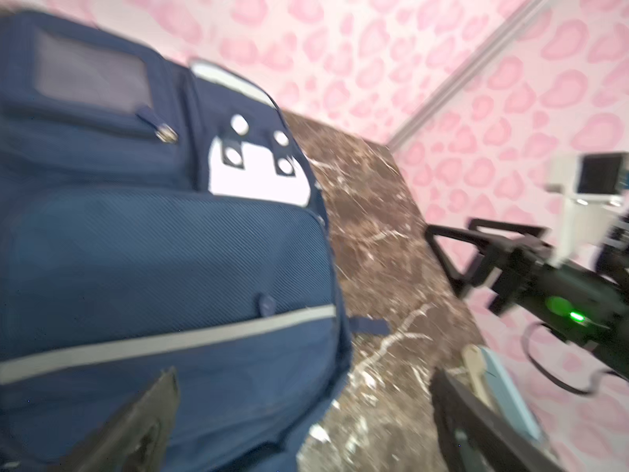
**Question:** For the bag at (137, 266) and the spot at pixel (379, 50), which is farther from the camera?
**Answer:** spot at pixel (379, 50)

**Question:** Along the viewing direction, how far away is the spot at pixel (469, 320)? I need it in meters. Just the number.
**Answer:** 0.640

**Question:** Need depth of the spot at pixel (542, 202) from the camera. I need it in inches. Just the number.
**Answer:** 24.4

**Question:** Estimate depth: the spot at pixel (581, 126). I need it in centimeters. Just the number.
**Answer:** 57.6

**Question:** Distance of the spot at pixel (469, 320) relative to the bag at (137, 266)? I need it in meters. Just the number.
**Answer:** 0.693

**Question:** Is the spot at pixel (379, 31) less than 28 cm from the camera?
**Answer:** no

